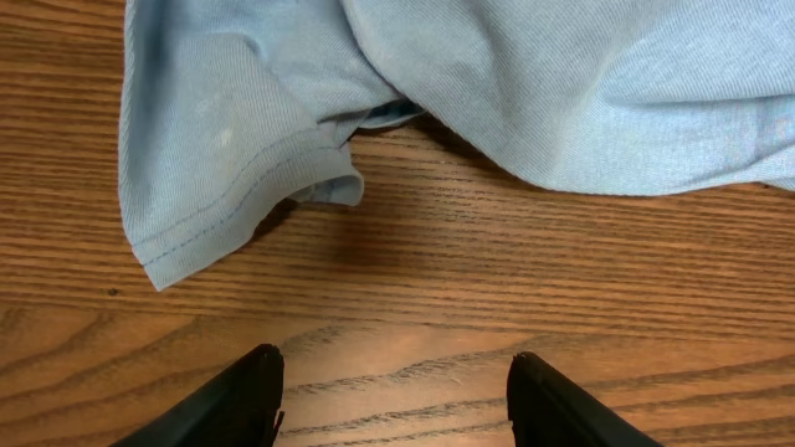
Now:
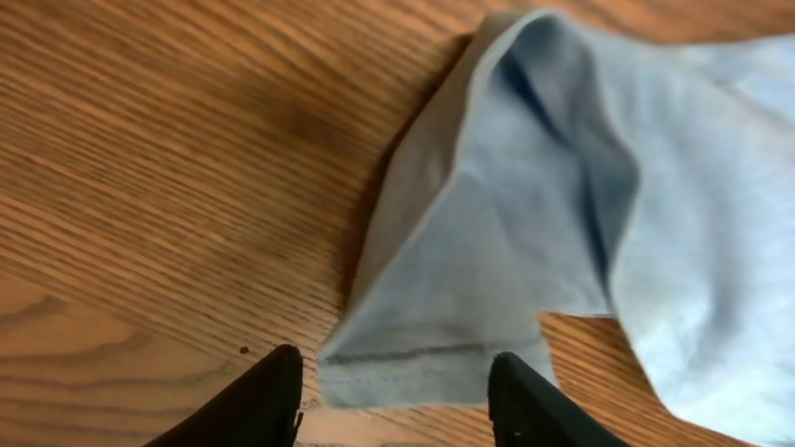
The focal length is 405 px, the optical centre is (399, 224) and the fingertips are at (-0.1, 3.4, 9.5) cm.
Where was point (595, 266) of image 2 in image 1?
[354, 49]
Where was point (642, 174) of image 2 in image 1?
out of view
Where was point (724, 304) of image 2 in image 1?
[494, 31]
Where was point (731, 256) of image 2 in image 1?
out of view
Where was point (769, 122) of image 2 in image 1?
out of view
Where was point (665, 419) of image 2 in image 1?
[562, 211]
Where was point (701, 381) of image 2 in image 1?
[526, 125]
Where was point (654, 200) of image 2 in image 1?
out of view
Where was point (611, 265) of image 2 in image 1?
[355, 31]
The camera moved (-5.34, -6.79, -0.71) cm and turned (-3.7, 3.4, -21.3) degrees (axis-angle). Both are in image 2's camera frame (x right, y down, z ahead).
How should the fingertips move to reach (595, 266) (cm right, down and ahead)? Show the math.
Match in image 1: (354, 49)
Lens distortion: small
Without the rotation = (354, 49) rotated by (3.7, -3.4, 21.3) degrees = (402, 8)
Shift in y = 8 - 266 = -258 px
Pixels from centre = 8 - 224 = -216 px
Depth = (focal length · move down - pixels from centre · move ahead) / shift = (405 · (-6.79) - (-216) · (-0.71)) / (-258) = (-2749.95 - 153.36) / (-258) = -2903.31 / (-258) = 11.3 cm
Right of the camera = (x - centre x) · depth / focal length = (595 - 399) · 11.3 / 405 = 5.5 cm
Down from the camera = (y - centre y) · depth / focal length = (266 - 224) · 11.3 / 405 = 1.2 cm
From the fingertips = (right, down, depth) - fingertips = (5.5, 1.2, 11.3) - (-0.1, 3.4, 9.5) = (5.6, -2.2, 1.8) cm
Would the fingertips close on that exact spot? no
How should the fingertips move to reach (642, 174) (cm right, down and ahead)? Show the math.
Match in image 1: out of view, so can't triangulate
Depth ≈ 9.7 cm
Right of the camera = (x - centre x) · depth / focal length = (642 - 399) · 9.7 / 405 = 5.8 cm
Down from the camera = (y - centre y) · depth / focal length = (174 - 224) · 9.7 / 405 = -1.2 cm
From the fingertips = (right, down, depth) - fingertips = (5.8, -1.2, 9.7) - (-0.1, 3.4, 9.5) = (5.9, -4.6, 0.2) cm
Would the fingertips close on that exact spot? no
